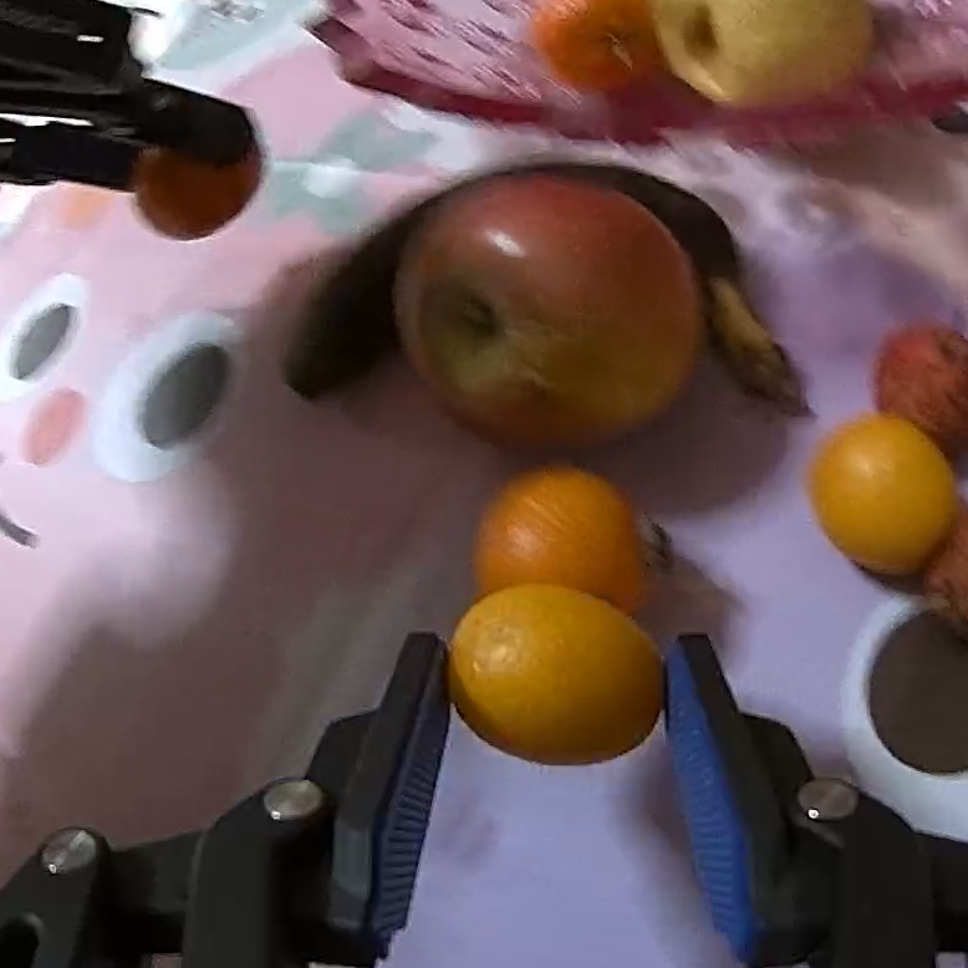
Question: Which one's further back, the red apple @ column 549, row 311 or the dark banana?
A) the dark banana
B) the red apple
Answer: A

Question: Does the red apple @ column 549, row 311 fit in 3 cm of space side to side?
A) Yes
B) No
Answer: B

